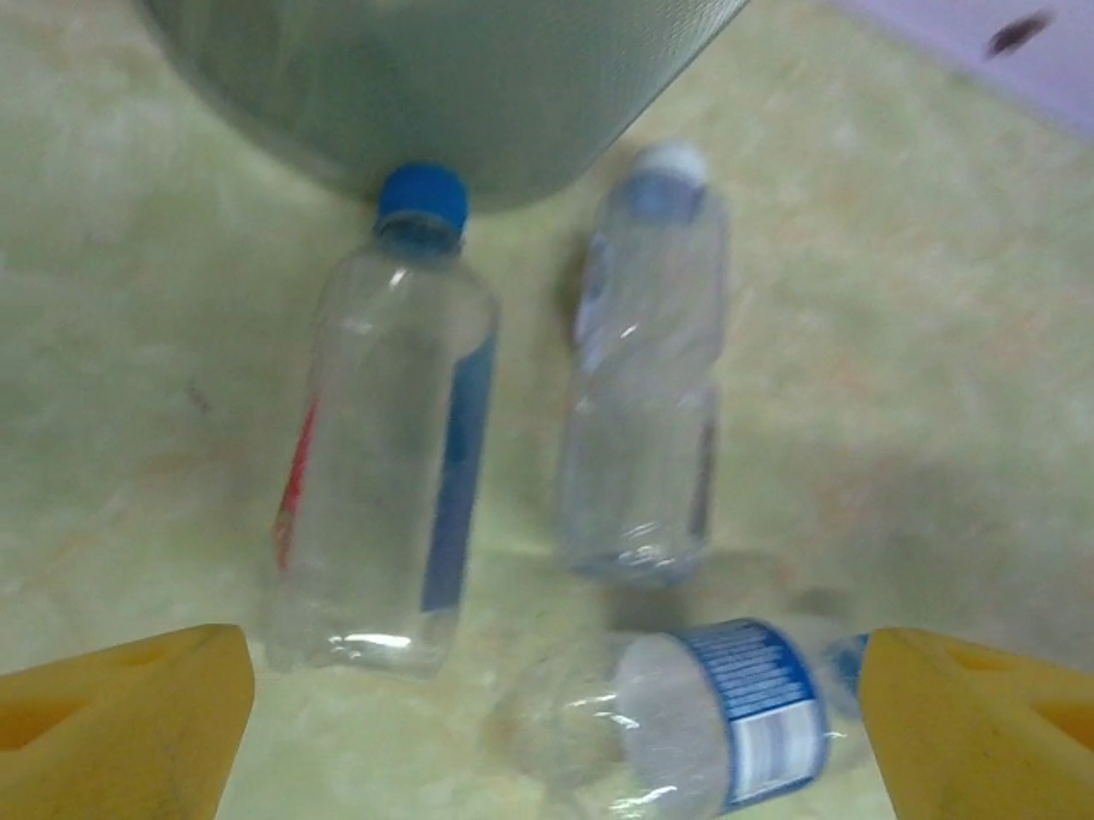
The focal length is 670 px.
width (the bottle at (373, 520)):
2 in.
